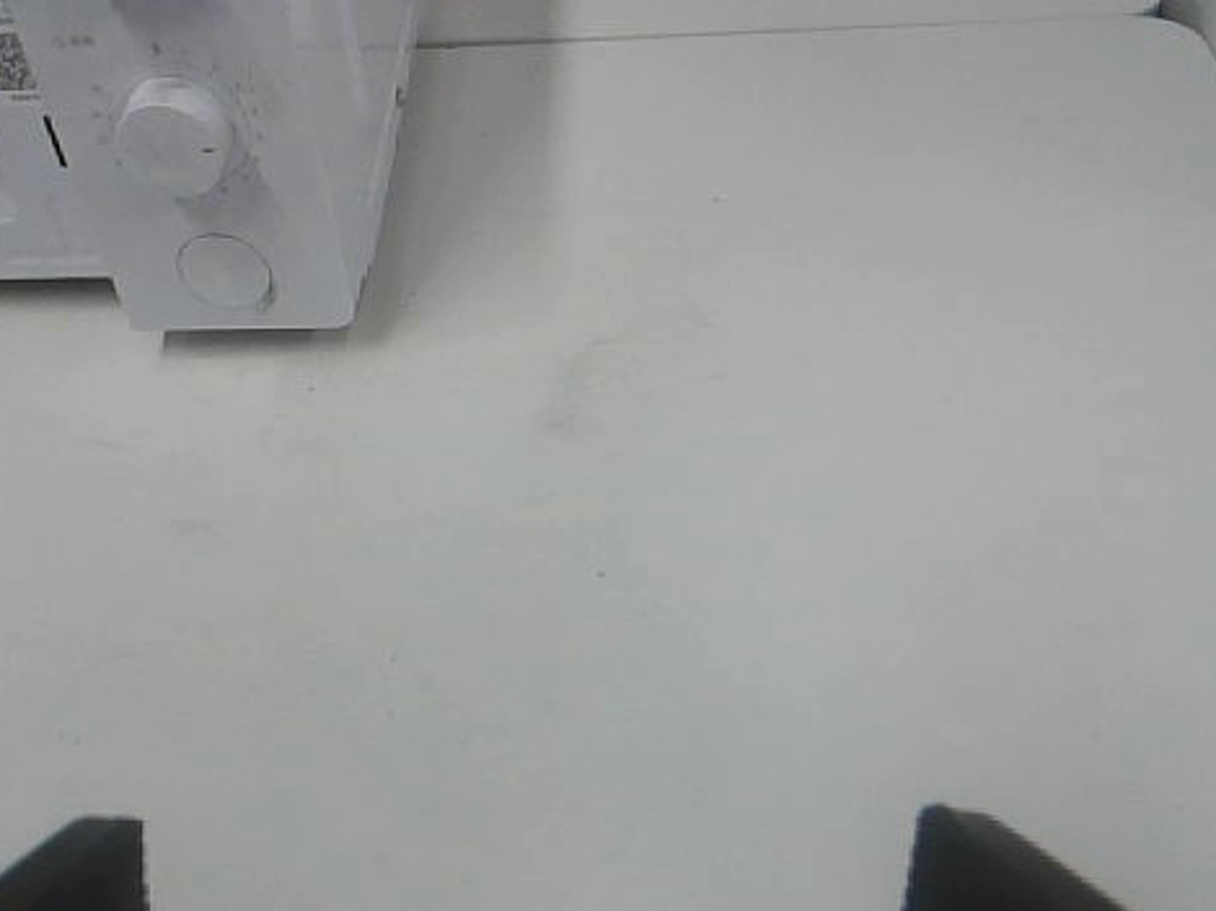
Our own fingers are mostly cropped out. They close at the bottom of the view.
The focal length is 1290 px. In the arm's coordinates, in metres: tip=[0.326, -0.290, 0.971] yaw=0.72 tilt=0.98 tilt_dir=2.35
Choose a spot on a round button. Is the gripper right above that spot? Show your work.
Round button: at (174, 135)
Where the gripper would land: below the image
Offset right in the image ~ -0.126 m
Offset up in the image ~ 0.334 m
Image right, in the arm's axes = (cos(yaw), sin(yaw)) = (cos(0.72), sin(0.72)) = (0.752, 0.659)
Image up, in the arm's axes = (-sin(yaw), cos(yaw)) = (-0.659, 0.752)
Move = offset right * image right + offset up * image up = -0.126 * (0.752, 0.659) + 0.334 * (-0.659, 0.752) = (-0.315, 0.168) m
Target = tip + move = (0.326, -0.290) + (-0.315, 0.168) = (0.011, -0.122) m
Length of the move = sqrt((-0.315)**2 + 0.168**2) = 0.357 m
Lined up (within 0.02 m)? 0.357 >= 0.02, so no
